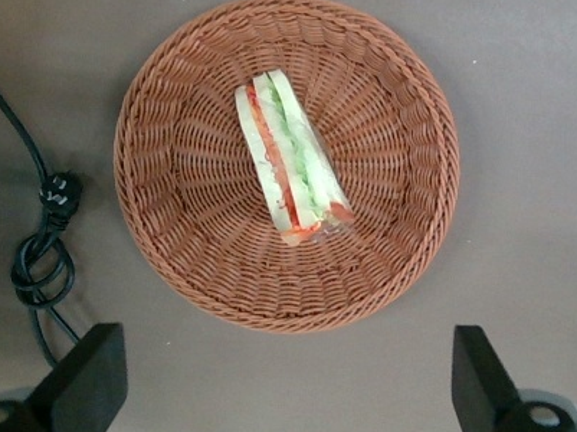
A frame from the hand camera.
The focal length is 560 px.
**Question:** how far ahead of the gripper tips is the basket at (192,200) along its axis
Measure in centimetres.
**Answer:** 35.9 cm

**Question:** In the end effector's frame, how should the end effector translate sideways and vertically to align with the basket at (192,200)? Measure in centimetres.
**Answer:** 12.0 cm to the left; 5.1 cm down

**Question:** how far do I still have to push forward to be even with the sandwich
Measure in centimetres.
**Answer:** 26.1 cm

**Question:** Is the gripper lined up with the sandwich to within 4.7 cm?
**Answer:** Yes

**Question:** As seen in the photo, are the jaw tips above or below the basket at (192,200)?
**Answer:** Below

